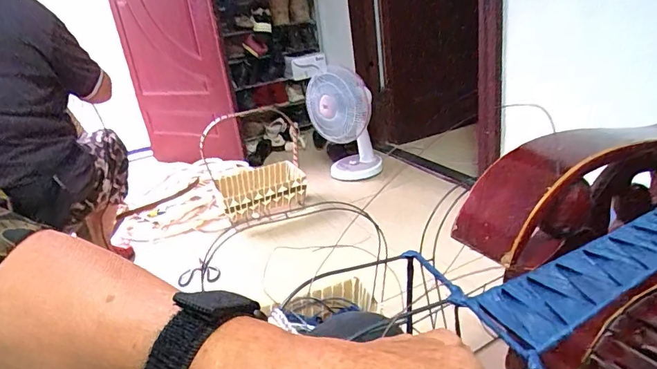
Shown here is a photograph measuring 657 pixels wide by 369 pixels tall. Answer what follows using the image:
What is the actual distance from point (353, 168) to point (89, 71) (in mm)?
1187

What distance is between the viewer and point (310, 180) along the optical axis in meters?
2.166

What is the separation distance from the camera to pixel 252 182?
1778 millimetres

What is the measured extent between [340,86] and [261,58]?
832 mm

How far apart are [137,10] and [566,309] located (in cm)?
241.0

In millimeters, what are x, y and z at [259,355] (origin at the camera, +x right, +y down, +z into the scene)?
(-27, 67, 172)

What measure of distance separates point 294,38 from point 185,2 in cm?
58.3

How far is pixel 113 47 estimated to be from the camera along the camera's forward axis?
2386 millimetres

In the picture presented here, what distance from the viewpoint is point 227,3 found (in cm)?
228.9

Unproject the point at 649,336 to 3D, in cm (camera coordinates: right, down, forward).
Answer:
(42.8, 20.2, 58.8)

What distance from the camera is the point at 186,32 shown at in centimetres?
209.7

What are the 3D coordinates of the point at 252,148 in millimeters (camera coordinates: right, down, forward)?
(-437, -204, 2524)

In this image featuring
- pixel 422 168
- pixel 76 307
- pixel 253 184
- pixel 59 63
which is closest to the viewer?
pixel 76 307

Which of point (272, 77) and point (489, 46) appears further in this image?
point (272, 77)

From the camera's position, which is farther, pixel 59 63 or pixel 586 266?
pixel 59 63

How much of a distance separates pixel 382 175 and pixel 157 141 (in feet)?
4.528

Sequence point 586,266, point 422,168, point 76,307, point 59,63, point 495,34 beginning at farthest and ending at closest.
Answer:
point 422,168 > point 495,34 > point 59,63 > point 586,266 > point 76,307

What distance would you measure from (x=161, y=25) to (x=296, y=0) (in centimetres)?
67.7

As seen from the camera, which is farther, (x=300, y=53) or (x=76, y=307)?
(x=300, y=53)

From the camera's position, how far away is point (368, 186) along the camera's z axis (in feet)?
6.617

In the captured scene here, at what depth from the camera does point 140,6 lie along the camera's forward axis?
86.77 inches

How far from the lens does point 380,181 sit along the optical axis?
1980mm

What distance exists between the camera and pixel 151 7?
7.067 feet
